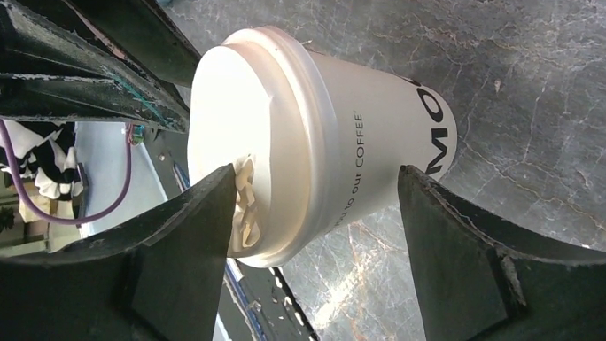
In order to align with the white sip lid, should the arm translate left or right?
Answer:
left
I want to know the distance between the gripper fingertips and the paper cup. (Unit: metres) Just the number.
Answer:
0.039
